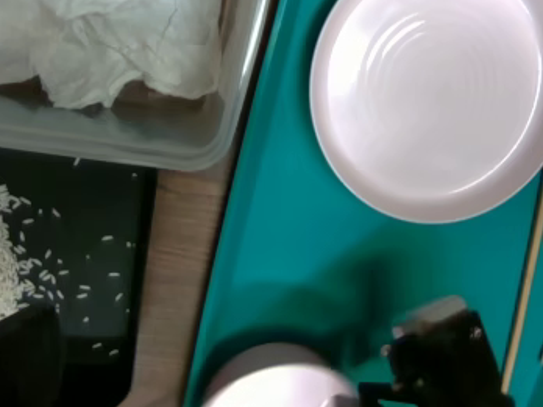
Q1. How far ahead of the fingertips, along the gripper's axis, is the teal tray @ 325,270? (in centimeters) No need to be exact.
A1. 22 cm

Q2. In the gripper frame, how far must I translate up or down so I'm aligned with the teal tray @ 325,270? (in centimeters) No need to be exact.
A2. 17 cm down

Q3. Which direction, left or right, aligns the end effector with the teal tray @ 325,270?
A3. Right

